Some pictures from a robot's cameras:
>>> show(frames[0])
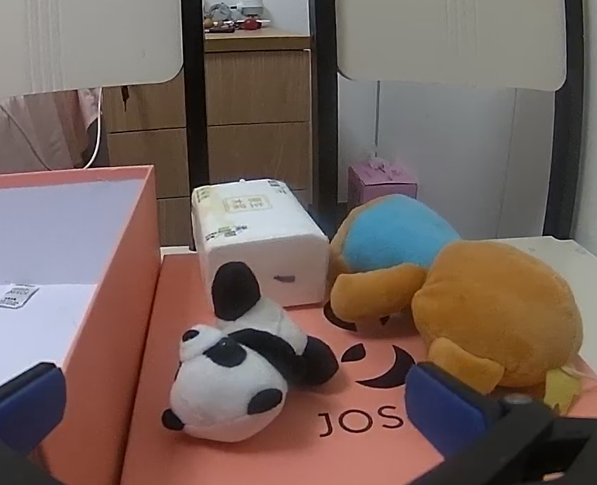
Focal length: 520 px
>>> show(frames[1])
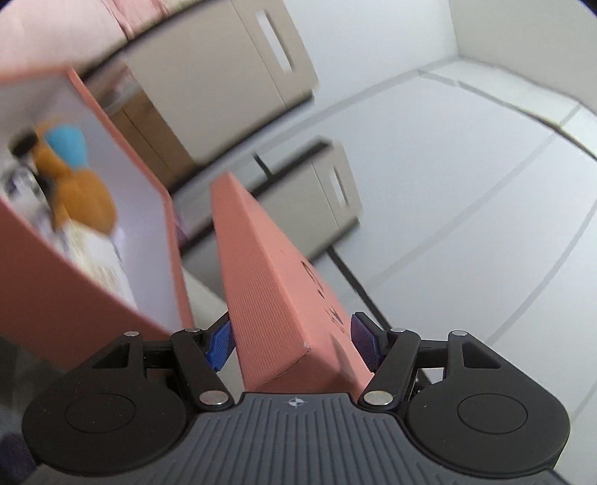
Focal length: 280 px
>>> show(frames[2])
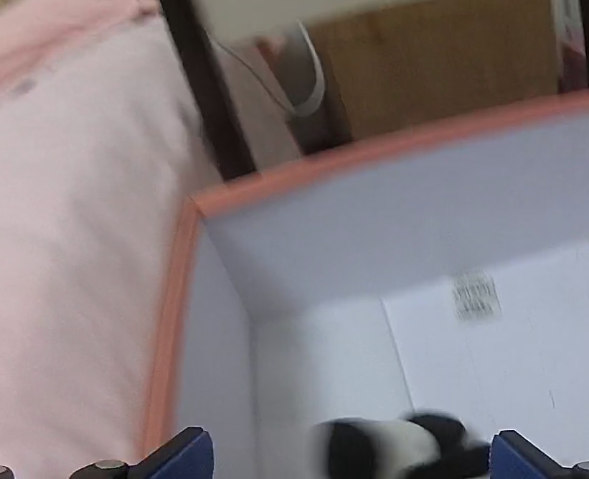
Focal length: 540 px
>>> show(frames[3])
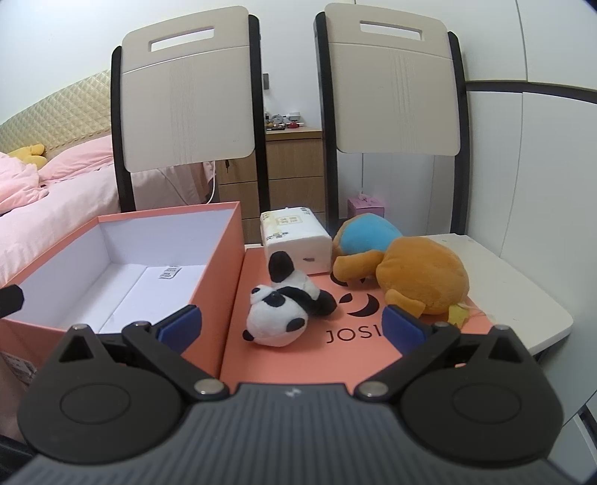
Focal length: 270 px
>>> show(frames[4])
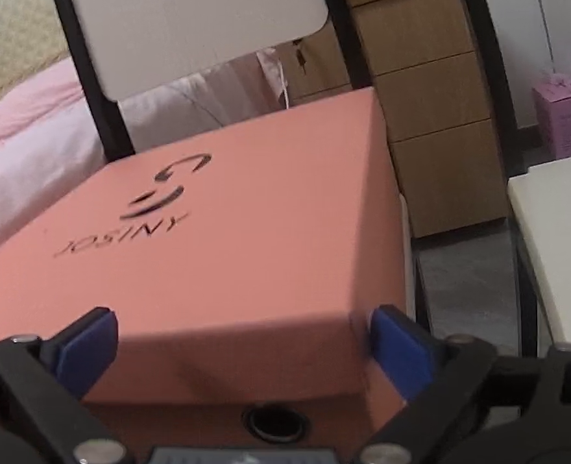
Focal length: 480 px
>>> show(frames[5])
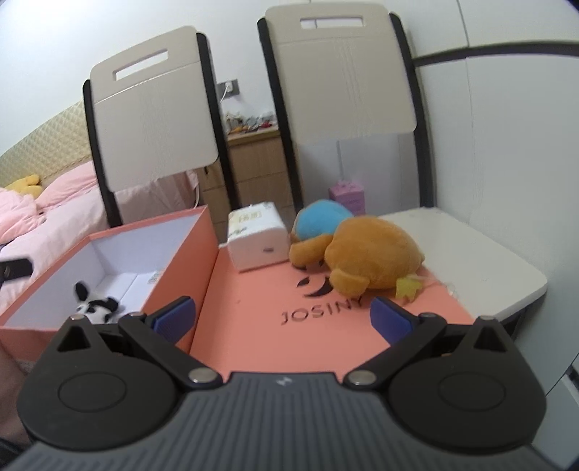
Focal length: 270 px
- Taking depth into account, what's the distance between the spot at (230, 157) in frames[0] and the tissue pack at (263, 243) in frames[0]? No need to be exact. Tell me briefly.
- Estimated: 70 cm.
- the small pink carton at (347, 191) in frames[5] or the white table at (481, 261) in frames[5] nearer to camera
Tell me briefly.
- The white table, I think.
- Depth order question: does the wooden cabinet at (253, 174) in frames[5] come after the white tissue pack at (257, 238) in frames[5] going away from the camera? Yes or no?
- yes
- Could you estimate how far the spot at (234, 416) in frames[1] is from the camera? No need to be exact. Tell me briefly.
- Maybe 5 cm.
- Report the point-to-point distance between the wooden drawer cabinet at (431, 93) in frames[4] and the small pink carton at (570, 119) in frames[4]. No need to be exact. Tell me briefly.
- 38 cm or so.
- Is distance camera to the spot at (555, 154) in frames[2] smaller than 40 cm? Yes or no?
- yes
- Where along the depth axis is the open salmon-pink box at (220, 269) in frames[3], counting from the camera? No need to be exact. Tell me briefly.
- Looks like 29 cm.
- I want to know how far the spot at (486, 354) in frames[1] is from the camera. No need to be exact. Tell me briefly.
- Somewhere near 7 cm.
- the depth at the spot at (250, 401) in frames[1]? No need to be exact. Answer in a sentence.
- The camera is 6 cm from the spot at (250, 401) in frames[1].
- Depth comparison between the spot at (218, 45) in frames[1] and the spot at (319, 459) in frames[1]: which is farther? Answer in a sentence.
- The spot at (218, 45) in frames[1] is further away.
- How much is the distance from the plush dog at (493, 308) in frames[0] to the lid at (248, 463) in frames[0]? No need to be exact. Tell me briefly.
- Close to 15 cm.
